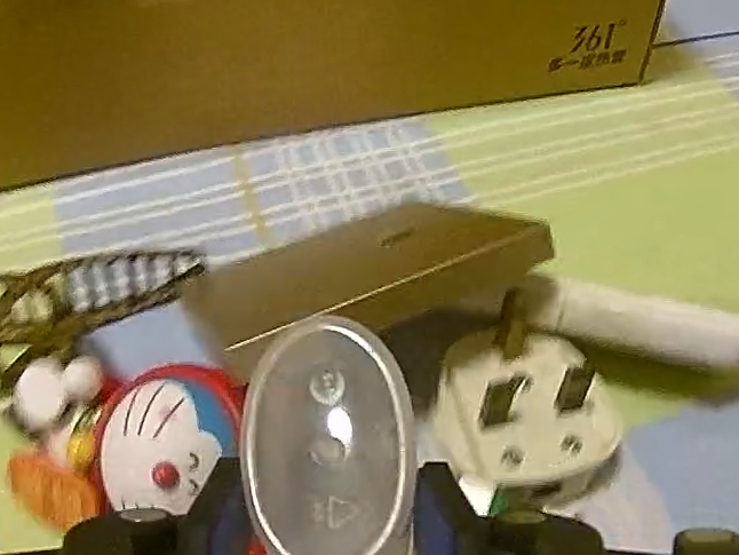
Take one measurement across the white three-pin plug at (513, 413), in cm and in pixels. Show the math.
True size ≈ 5.4 cm
Endpoints: (450, 347), (586, 489)
Size in pixels = √((586 - 450)² + (489 - 347)²) = 197 px
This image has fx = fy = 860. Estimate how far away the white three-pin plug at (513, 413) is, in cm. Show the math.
Depth = focal length · true size / size in pixels = 860 · 5.4 / 197 = 23.6 cm
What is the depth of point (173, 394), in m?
0.20
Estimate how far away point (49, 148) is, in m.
0.29
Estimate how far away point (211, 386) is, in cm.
19.5
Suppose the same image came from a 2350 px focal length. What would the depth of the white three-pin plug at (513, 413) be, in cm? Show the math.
Depth = focal length · true size / size in pixels = 2350 · 5.4 / 197 = 64.4 cm
